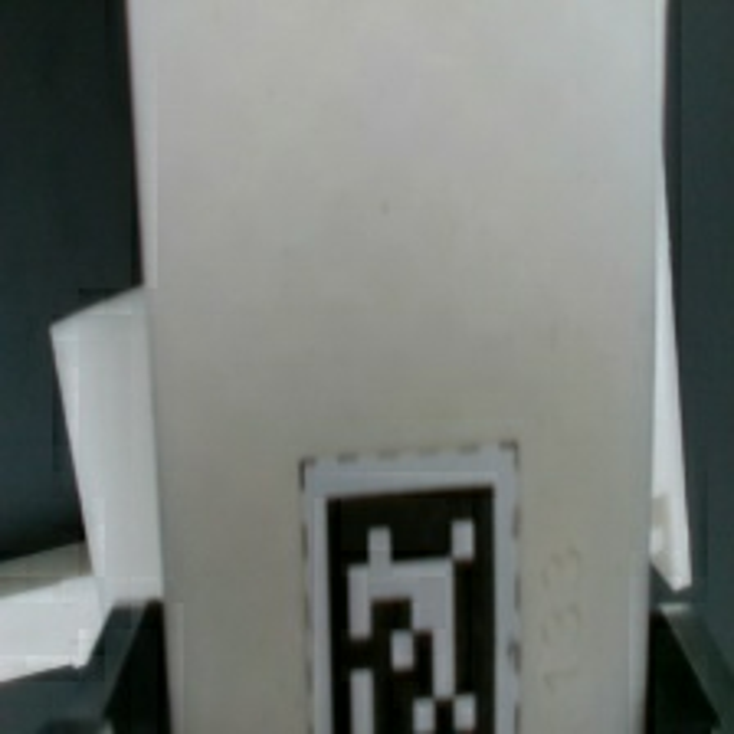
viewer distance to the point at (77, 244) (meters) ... 0.228
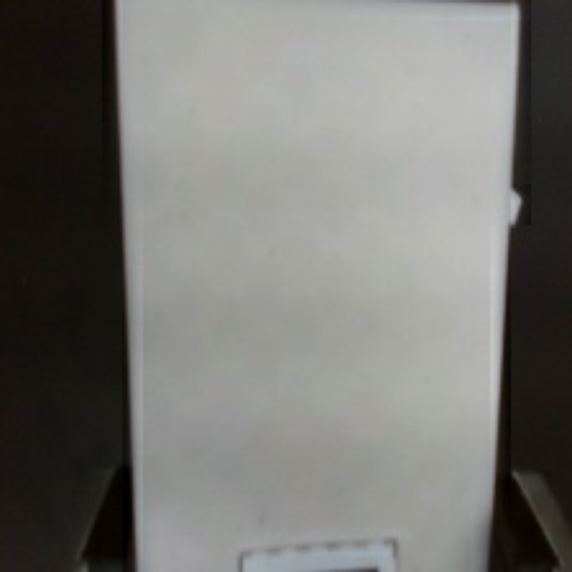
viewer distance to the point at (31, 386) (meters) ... 0.233
